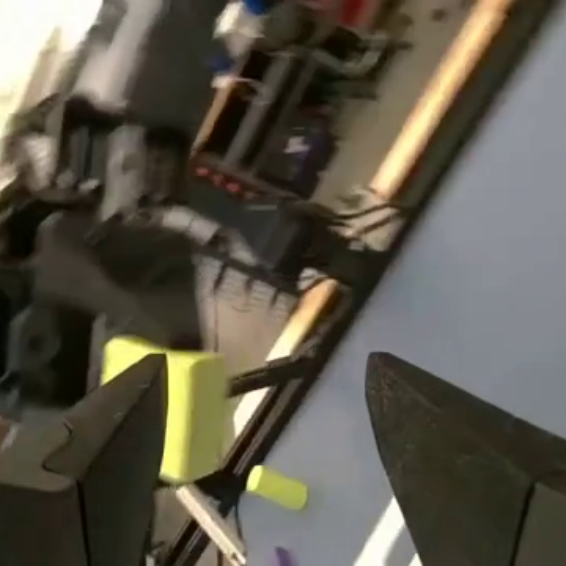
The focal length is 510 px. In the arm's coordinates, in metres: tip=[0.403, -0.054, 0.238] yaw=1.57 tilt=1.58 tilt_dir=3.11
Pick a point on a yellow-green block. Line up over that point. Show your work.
Yellow-green block: at (198, 376)
Spot straight below the gripper: right of the picture
Error right in the picture ≈ -0.013 m
Error up in the picture ≈ 0.012 m
Picture right, in the arm's axes = (cos(yaw), sin(yaw)) = (cos(1.57), sin(1.57)) = (0.001, 1.000)
Picture up, in the arm's axes = (-sin(yaw), cos(yaw)) = (-1.000, 0.001)
Move = error right × picture right + error up × picture up = -0.013 × (0.001, 1.000) + 0.012 × (-1.000, 0.001) = (-0.012, -0.013) m
Goal = tip + move = (0.403, -0.054) + (-0.012, -0.013) = (0.391, -0.067) m
Distance to move = √((-0.012)² + (-0.013)²) = 0.018 m
Lined up to begin with (within 0.02 m)? 0.018 < 0.02, so yes
